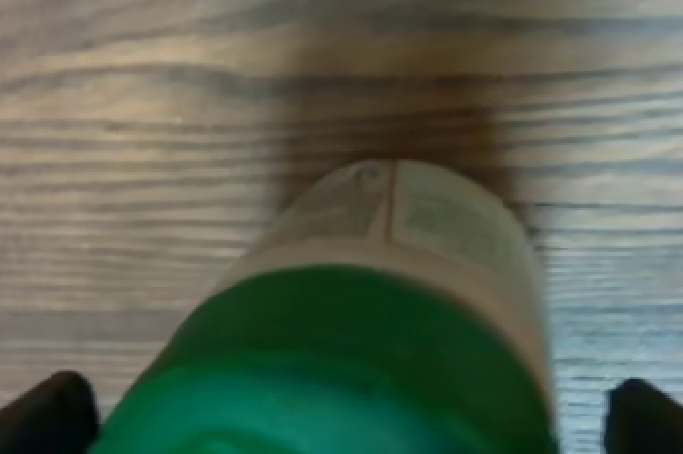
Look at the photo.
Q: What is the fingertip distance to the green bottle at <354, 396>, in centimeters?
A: 2.8 cm
